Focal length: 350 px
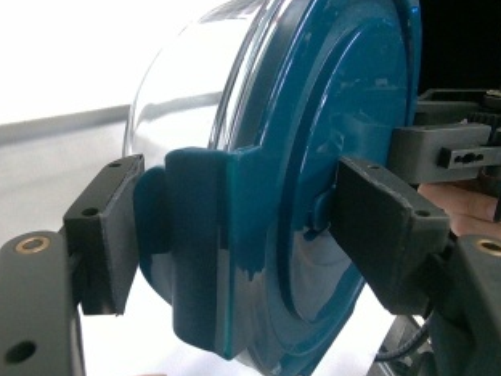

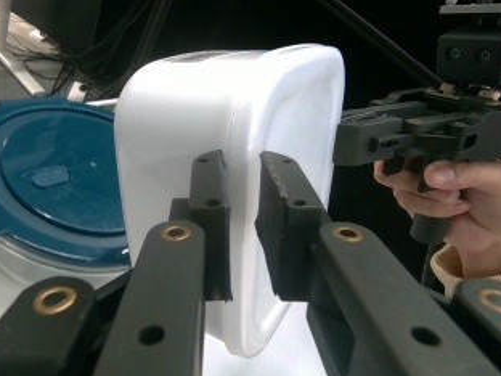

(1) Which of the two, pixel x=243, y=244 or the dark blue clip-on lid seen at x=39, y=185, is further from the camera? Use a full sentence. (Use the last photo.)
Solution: Comparing how far pixel x=243, y=244 and the dark blue clip-on lid seen at x=39, y=185 are from the camera, the farther is the dark blue clip-on lid seen at x=39, y=185.
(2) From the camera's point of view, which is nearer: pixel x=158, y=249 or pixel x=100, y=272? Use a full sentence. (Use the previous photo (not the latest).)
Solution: Of pixel x=158, y=249 and pixel x=100, y=272, the camera is closer to pixel x=100, y=272.
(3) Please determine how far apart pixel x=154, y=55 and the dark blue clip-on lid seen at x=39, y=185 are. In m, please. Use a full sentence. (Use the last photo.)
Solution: As the crow flies, pixel x=154, y=55 to the dark blue clip-on lid seen at x=39, y=185 is 1.474 m.
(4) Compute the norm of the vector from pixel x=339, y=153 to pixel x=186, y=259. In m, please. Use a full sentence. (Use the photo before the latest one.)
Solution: The 3D distance between pixel x=339, y=153 and pixel x=186, y=259 comes to 0.060 m.
